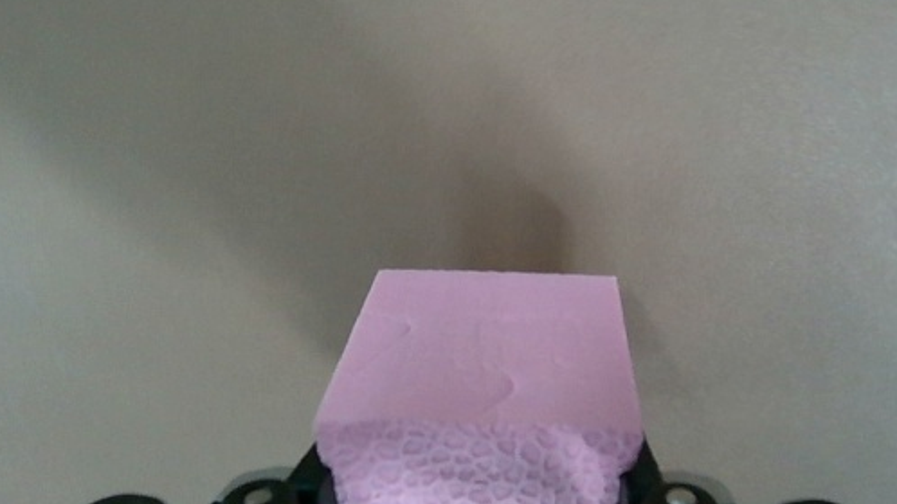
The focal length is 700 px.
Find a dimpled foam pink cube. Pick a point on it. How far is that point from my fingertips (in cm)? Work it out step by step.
Where the fingertips would meet: at (487, 460), depth ≈ 16.4 cm
Dimpled foam pink cube: at (480, 423), depth ≈ 12.1 cm
Forward = object depth - fingertip depth = 12.1 - 16.4 = -4.3 cm
Right of the fingertips ≈ 0.1 cm
Down from the fingertips ≈ -2.3 cm
Straight-line distance = √(forward² + right² + down²) = √((-4.3)² + 0.1² + (-2.3)²) = 4.9 cm
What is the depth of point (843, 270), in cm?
19.3
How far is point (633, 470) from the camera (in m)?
0.128
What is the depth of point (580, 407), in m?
0.126
